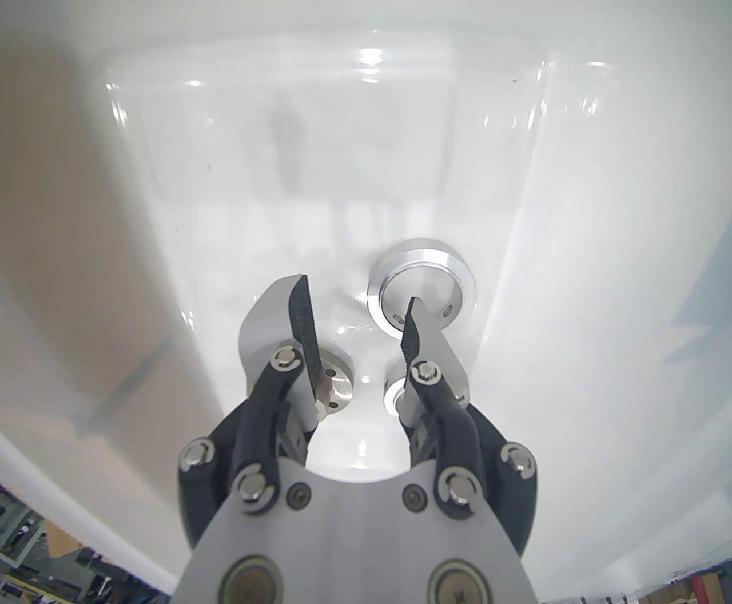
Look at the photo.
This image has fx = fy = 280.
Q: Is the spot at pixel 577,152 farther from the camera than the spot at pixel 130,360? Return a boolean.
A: false
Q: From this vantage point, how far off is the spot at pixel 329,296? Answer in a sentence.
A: The spot at pixel 329,296 is at a depth of 14.5 centimetres.
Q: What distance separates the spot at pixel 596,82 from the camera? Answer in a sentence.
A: The z-distance from the camera to the spot at pixel 596,82 is 8.9 centimetres.
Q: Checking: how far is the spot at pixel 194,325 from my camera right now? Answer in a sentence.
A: From the viewpoint of this photo, the spot at pixel 194,325 is 16.1 centimetres away.
